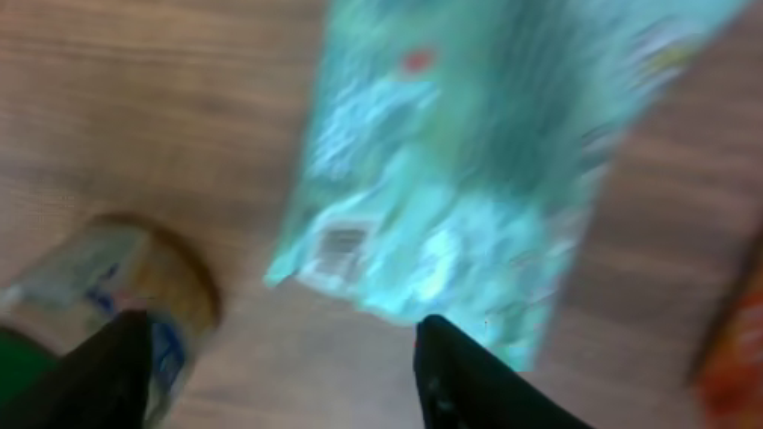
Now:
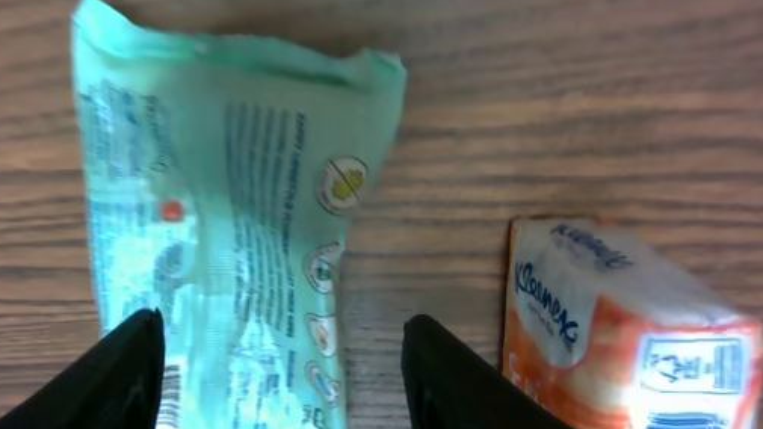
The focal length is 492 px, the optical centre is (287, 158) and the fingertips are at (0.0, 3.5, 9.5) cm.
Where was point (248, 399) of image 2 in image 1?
[433, 278]
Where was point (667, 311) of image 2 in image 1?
out of view
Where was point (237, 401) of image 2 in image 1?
[423, 275]
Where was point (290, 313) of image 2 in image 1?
[522, 198]
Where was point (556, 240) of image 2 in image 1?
out of view
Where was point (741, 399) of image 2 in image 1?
out of view
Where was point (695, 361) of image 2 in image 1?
out of view
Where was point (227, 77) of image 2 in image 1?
out of view
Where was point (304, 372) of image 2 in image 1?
[509, 264]
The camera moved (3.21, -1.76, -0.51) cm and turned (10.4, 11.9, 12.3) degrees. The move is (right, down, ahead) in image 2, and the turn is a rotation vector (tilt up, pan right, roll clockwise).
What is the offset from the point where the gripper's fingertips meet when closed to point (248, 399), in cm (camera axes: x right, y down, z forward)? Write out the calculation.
Match in image 1: (433, 278)
Lens distortion: small
With the camera's turn undone = (433, 278) rotated by (-10.4, -11.9, -12.3) degrees = (364, 345)
Parallax in x = 364 - 248 = 116 px
Pixels from centre = 364 - 287 = 77 px
Depth = (focal length * move right - pixels from centre * move ahead) / parallax = (492 * 3.21 - 77 * (-0.51)) / 116 = (1579.32 - (-39.27)) / 116 = 1618.59 / 116 = 14.0 cm
Right of the camera = (x - centre x) * depth / focal length = (248 - 287) * 14.0 / 492 = -1.1 cm
Down from the camera = (y - centre y) * depth / focal length = (399 - 158) * 14.0 / 492 = 6.9 cm
Offset = (right, down, depth) - fingertips = (-1.1, 6.9, 14.0) - (0.0, 3.5, 9.5) = (-1.1, 3.4, 4.5) cm
Would closing now pinch that exact spot? no
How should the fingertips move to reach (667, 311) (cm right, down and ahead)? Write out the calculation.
Match in image 1: out of view, so can't triangulate
Estimated depth: about 9.1 cm
Right of the camera = (x - centre x) * depth / focal length = (667 - 287) * 9.1 / 492 = 7.0 cm
Down from the camera = (y - centre y) * depth / focal length = (311 - 158) * 9.1 / 492 = 2.8 cm
Offset = (right, down, depth) - fingertips = (7.0, 2.8, 9.1) - (0.0, 3.5, 9.5) = (7.0, -0.7, -0.4) cm
Would closing now pinch that exact spot? no
